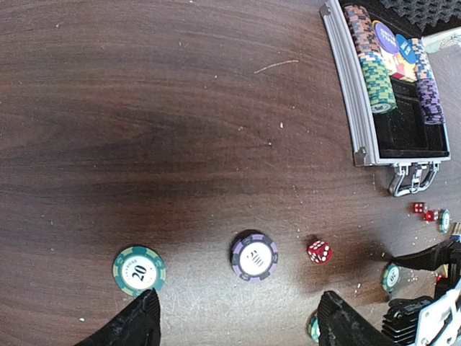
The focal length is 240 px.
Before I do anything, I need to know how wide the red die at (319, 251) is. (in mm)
The span of the red die at (319, 251) from edge to edge is 19 millimeters.

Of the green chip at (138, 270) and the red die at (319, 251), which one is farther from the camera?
Between the red die at (319, 251) and the green chip at (138, 270), the one lying at greater depth is the red die.

